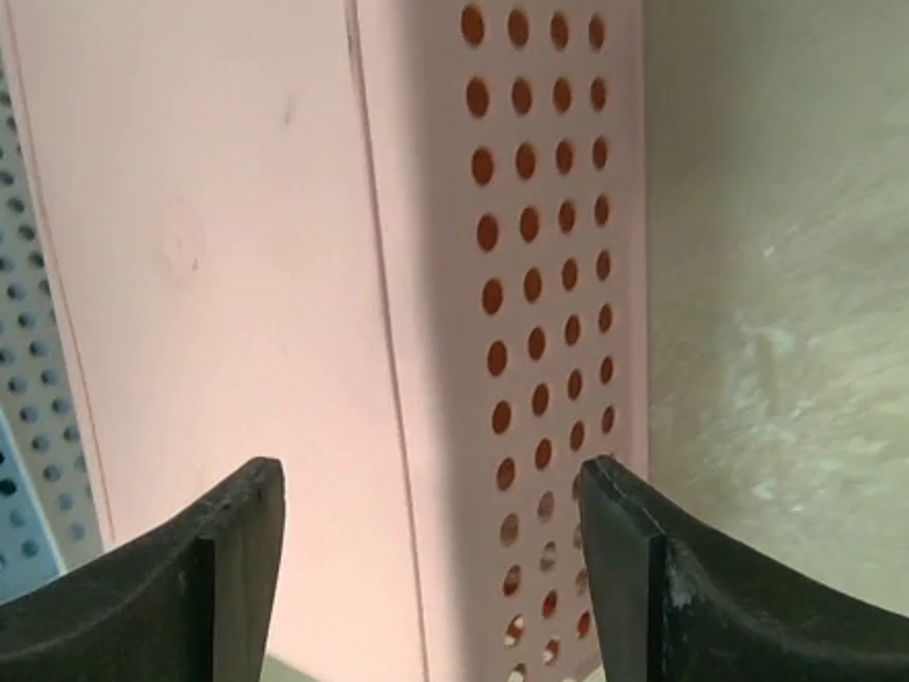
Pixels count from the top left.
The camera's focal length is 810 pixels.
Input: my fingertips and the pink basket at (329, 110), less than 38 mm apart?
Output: no
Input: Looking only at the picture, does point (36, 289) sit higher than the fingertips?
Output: yes
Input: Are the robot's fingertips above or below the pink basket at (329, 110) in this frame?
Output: below
